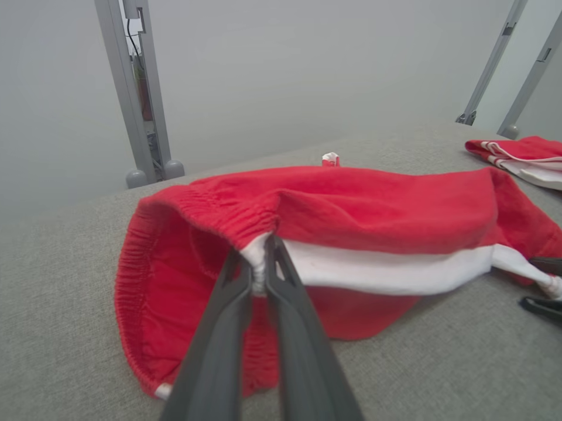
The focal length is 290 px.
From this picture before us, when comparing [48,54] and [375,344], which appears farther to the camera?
[48,54]

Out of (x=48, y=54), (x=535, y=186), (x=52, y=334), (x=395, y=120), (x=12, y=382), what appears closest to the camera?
(x=12, y=382)

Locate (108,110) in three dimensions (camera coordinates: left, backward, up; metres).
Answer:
(0.286, -0.462, 0.166)

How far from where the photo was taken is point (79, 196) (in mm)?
507

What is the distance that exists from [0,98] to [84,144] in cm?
12.2

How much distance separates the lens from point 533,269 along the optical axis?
0.197m

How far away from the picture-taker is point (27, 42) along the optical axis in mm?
363

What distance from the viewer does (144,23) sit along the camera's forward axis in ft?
1.422

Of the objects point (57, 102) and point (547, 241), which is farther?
point (57, 102)

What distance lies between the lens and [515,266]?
19.7 centimetres

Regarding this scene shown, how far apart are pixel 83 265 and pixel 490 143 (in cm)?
45.0

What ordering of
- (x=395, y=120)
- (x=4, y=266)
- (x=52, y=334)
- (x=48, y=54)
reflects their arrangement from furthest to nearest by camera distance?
1. (x=395, y=120)
2. (x=48, y=54)
3. (x=4, y=266)
4. (x=52, y=334)

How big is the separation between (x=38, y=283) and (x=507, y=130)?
3.825 ft

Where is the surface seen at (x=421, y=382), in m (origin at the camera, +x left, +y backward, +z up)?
(-0.073, -0.147, -0.090)

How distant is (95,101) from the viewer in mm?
444

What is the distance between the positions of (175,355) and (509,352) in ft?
0.619

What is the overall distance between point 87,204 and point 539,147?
1.740 ft

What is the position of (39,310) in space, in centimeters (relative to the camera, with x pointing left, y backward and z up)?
(14.9, -16.1, -6.1)

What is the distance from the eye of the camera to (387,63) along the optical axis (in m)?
0.722

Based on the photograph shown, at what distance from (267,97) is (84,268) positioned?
1.687ft

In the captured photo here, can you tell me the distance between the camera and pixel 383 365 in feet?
0.498

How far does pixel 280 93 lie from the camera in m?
0.621

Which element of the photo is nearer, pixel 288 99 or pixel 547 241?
pixel 547 241
